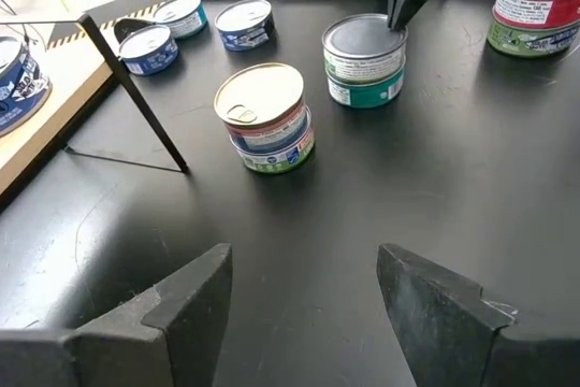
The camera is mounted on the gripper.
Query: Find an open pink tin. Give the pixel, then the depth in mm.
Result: I can't spot any open pink tin.
